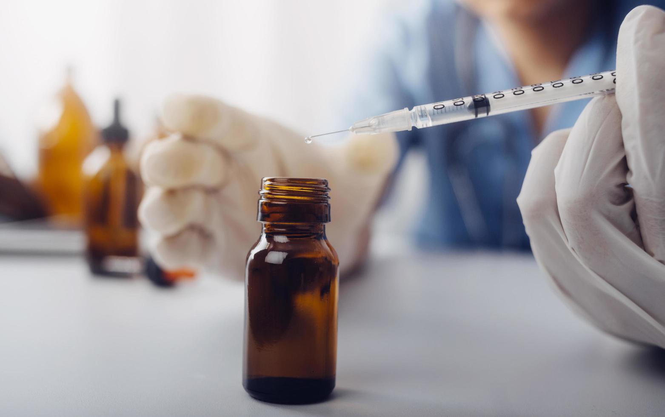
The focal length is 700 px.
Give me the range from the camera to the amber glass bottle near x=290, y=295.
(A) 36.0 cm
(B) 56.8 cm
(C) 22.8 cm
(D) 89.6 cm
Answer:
C
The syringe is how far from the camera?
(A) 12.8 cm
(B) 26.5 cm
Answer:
B
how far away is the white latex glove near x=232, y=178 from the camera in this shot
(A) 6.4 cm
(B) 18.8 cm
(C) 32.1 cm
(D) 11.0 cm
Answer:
C
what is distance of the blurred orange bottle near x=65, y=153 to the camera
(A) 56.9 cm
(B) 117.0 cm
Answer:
A
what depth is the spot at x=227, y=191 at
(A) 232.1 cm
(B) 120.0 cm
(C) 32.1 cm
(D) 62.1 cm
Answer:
C
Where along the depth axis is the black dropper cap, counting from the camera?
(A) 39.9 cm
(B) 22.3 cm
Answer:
A
